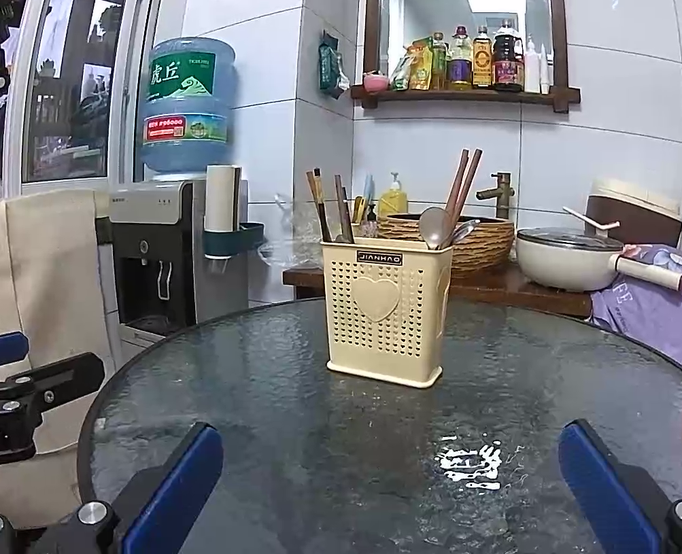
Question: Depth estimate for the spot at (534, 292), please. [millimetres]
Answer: 903 mm.

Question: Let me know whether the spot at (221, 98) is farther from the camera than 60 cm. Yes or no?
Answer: Yes.

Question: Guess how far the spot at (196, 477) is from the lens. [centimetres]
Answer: 9.8 cm.

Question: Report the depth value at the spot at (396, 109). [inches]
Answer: 55.4 in.

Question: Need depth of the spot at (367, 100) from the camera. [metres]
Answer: 1.396 m.

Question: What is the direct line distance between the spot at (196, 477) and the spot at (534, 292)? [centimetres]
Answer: 94.2 cm.

